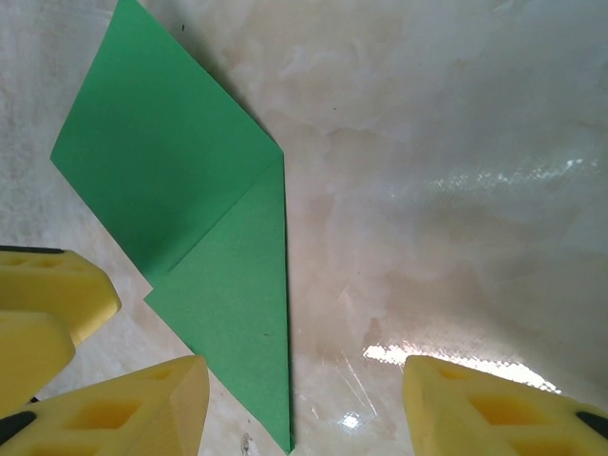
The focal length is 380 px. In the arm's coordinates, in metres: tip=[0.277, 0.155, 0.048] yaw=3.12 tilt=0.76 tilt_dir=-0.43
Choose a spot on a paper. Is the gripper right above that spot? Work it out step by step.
Paper: pixel (222, 187)
Going straight down, the gripper lands at: (382, 324)
Offset right in the picture ≈ -0.075 m
Offset up in the picture ≈ 0.042 m
Picture right, in the arm's axes = (cos(yaw), sin(yaw)) = (cos(3.12), sin(3.12)) = (-1.000, 0.022)
Picture up, in the arm's axes = (-sin(yaw), cos(yaw)) = (-0.022, -1.000)
Move = offset right × picture right + offset up × picture up = -0.075 × (-1.000, 0.022) + 0.042 × (-0.022, -1.000) = (0.074, -0.044) m
Goal = tip + move = (0.277, 0.155) + (0.074, -0.044) = (0.351, 0.111) m
Distance to move = √(0.074² + (-0.044)²) = 0.086 m
Lined up (within 0.02 m)? 0.086 ≥ 0.02, so no
